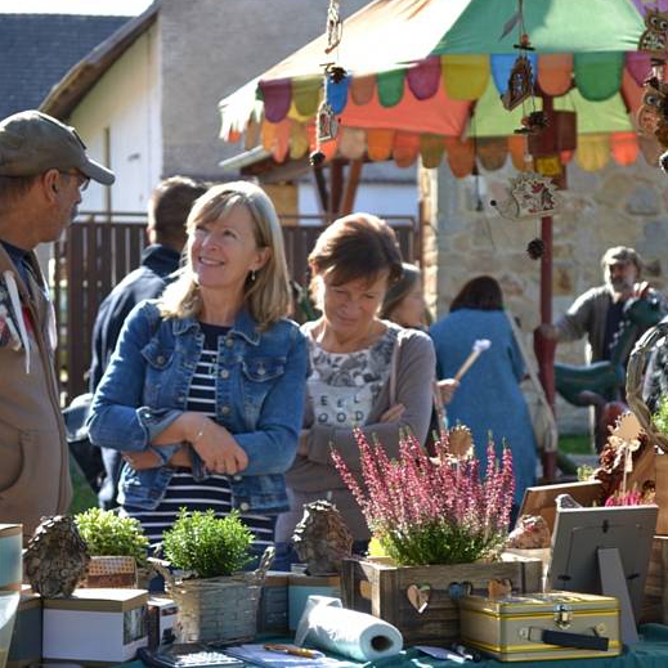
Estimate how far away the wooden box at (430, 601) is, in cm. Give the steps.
Edges: (340, 590), (541, 591)
Actual size ~ 32.8 cm
Size in the image = sqrt((541 - 340)**2 + (591 - 590)**2) = 201 px
Focal length ~ 2400 px
Distance = focal length * actual size / size in the image = 2400 * 32.8 / 201 = 391.6 cm
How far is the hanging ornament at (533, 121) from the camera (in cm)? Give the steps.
Edges: (514, 130), (548, 122)
Actual size ~ 7.7 cm
Size in the image = sqrt((548 - 514)**2 + (130 - 122)**2) = 35 px
Distance = focal length * actual size / size in the image = 2400 * 7.7 / 35 = 528.0 cm
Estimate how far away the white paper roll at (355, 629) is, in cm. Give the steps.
Edges: (299, 620), (403, 650)
Actual size ~ 17.2 cm
Size in the image = sqrt((403 - 299)**2 + (650 - 620)**2) = 108 px
Distance = focal length * actual size / size in the image = 2400 * 17.2 / 108 = 382.2 cm
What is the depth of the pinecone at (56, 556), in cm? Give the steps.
Edges: (56, 515), (56, 598)
Actual size ~ 12.7 cm
Size in the image = 598 - 515 = 83 px
Distance = focal length * actual size / size in the image = 2400 * 12.7 / 83 = 367.2 cm
